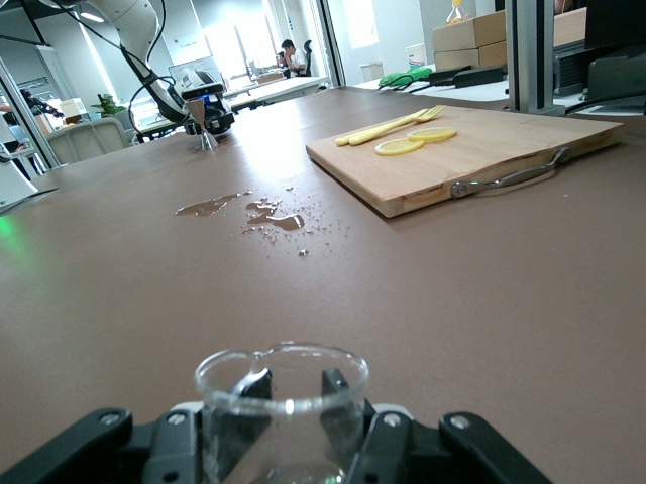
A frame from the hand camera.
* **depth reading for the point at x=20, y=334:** 310mm.
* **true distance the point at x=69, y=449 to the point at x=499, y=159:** 357mm.
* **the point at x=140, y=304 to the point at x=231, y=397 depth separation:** 193mm.
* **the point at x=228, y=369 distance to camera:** 205mm.
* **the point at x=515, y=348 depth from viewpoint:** 176mm.
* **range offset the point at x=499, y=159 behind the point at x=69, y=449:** 257mm.
